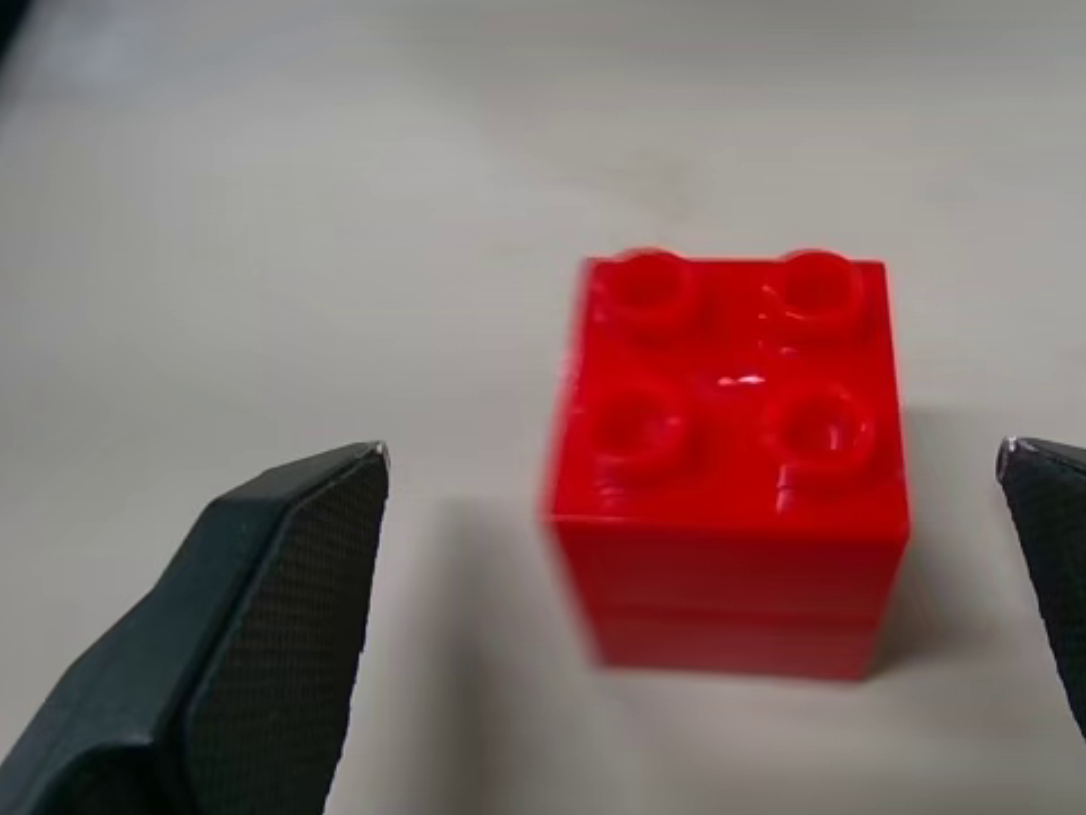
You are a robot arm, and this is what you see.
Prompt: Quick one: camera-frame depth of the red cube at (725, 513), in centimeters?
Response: About 8.1 cm

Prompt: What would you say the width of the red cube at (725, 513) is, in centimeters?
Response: About 3.3 cm

